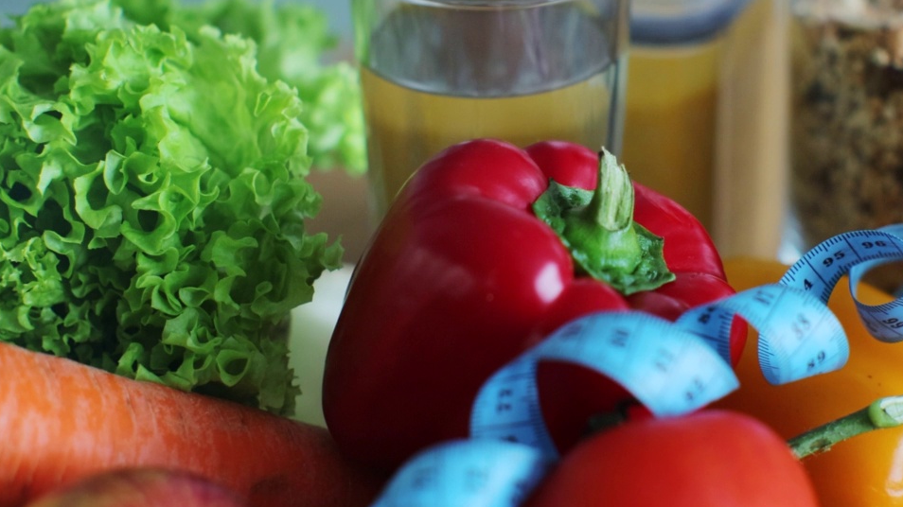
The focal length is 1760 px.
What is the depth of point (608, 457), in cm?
32.1
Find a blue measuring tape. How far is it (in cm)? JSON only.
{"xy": [681, 371], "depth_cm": 33.4}
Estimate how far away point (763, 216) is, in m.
0.58
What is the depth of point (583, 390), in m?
0.34
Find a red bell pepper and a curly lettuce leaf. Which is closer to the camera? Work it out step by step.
Red bell pepper: at (498, 289), depth ≈ 35.2 cm
Curly lettuce leaf: at (275, 49), depth ≈ 51.7 cm
Depths: 35.2 < 51.7
Closer to the camera: red bell pepper
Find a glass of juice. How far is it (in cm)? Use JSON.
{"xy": [486, 24], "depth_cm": 42.3}
